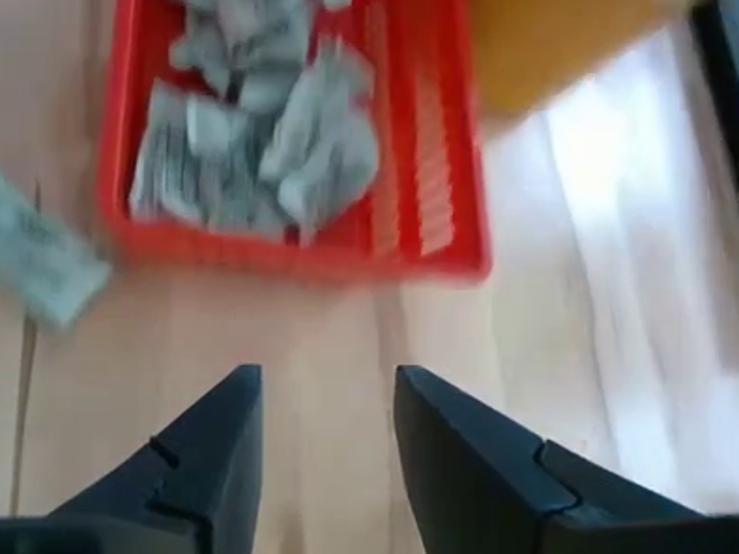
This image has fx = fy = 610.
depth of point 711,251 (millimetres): 343
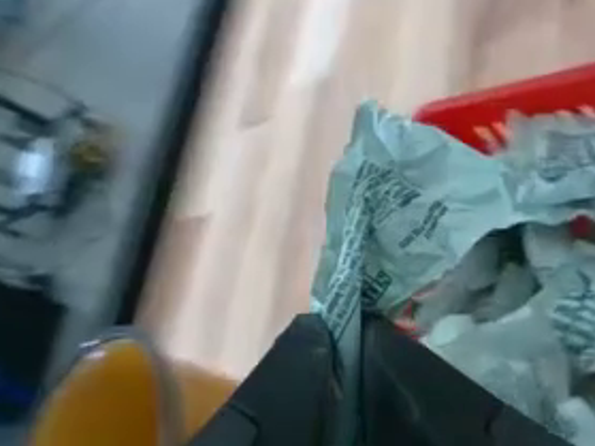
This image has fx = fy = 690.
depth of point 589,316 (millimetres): 173
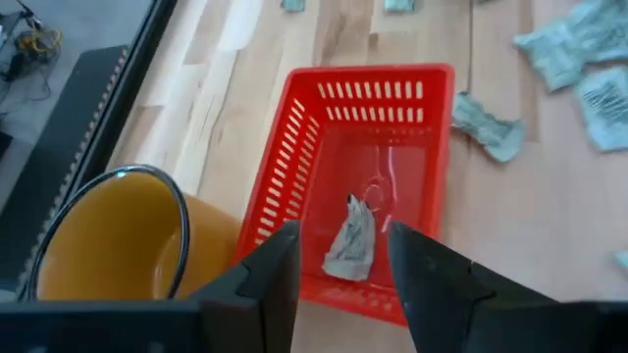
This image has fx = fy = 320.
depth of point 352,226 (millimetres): 220
